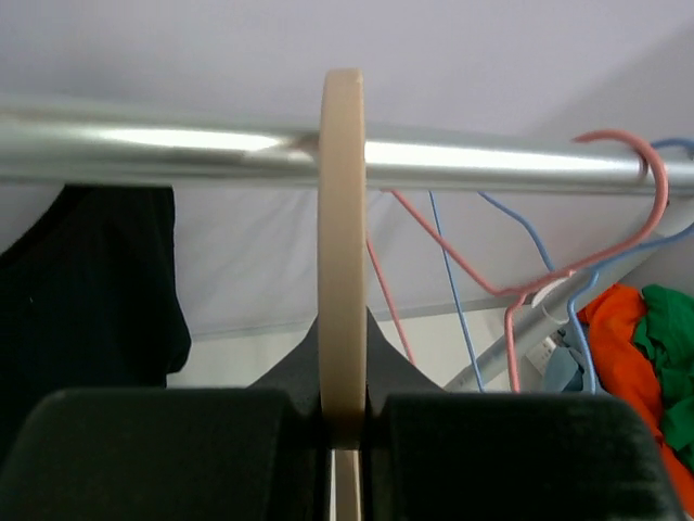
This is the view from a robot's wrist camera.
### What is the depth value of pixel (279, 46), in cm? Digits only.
30.8

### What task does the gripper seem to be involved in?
It seems to be hanging something on, or taking it off, a metal bar.

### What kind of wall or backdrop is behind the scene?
The backdrop is a plain, pale wall.

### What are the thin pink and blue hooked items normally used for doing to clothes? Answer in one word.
Hanging

